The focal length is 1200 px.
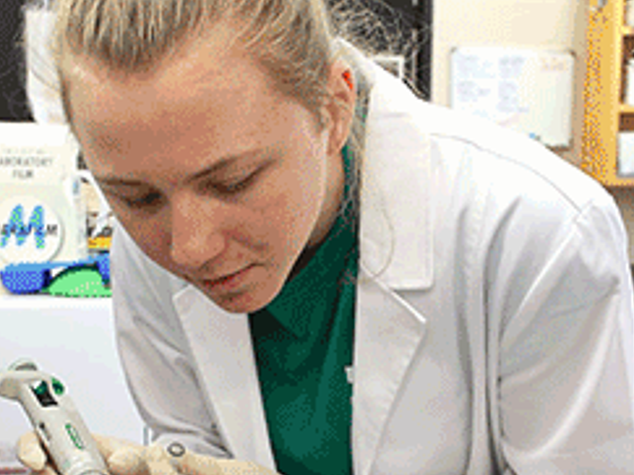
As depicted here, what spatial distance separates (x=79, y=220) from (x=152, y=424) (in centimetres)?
68

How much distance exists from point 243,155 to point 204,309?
0.36 m

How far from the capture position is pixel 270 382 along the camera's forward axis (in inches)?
55.8

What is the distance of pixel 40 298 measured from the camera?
192 cm

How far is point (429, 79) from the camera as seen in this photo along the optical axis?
19.4 feet

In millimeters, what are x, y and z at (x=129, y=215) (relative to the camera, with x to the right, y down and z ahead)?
(-171, -19, 1103)

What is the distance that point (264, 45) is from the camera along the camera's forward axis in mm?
1087

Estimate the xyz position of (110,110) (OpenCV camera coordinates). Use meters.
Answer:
(-0.18, -0.11, 1.04)

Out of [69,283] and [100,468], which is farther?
[69,283]

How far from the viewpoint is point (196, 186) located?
1.06 meters

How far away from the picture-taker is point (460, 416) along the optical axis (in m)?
1.31

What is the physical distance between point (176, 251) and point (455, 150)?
1.24 feet

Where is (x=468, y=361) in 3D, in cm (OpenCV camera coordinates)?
(17, 14, 131)

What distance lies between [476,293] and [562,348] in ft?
0.35

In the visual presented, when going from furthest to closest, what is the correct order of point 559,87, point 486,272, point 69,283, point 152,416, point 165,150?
point 559,87, point 69,283, point 152,416, point 486,272, point 165,150

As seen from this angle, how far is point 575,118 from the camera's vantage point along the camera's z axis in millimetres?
6386

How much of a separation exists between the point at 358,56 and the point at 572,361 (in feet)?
1.34

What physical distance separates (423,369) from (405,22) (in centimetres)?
250

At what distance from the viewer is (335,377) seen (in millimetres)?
1353

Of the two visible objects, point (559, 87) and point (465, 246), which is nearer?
point (465, 246)

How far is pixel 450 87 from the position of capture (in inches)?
247

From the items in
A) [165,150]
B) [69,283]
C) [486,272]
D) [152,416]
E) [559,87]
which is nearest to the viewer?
[165,150]

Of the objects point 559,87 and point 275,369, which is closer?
point 275,369
